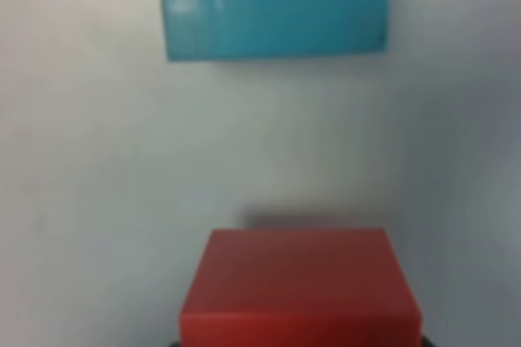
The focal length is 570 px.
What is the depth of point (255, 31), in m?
0.107
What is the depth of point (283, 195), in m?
0.160
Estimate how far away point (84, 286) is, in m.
0.165
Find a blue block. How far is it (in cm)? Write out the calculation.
Position in the image: (277, 27)
Edges: (164, 30), (387, 30)
Span in pixels = 387 − 164 = 223 px
Actual span ≈ 4.2 cm
Distance from the camera = focal length × actual span / span in pixels = 570 × 4.2 / 223 = 10.7 cm
